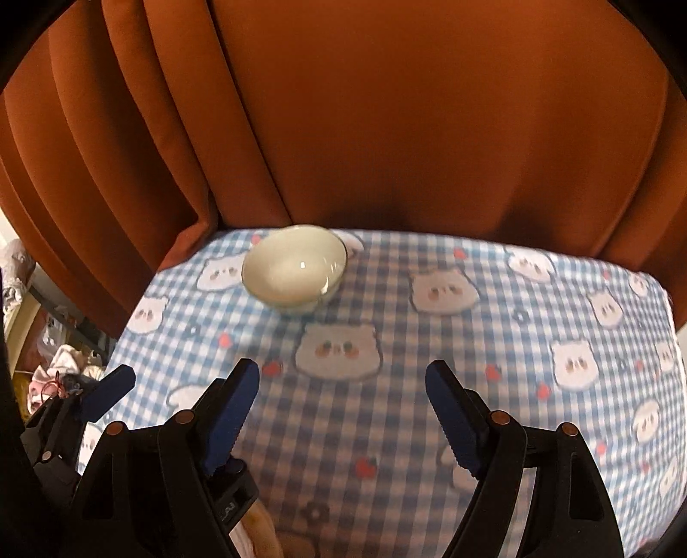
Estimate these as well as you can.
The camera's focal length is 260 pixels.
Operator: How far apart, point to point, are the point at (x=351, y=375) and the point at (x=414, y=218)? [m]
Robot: 0.258 metres
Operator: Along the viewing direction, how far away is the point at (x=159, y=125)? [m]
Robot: 0.234 metres
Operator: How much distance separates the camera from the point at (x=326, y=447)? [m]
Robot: 0.238 metres
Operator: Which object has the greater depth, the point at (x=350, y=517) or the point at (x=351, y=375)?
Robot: the point at (x=351, y=375)
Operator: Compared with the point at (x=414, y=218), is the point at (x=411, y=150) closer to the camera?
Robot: yes
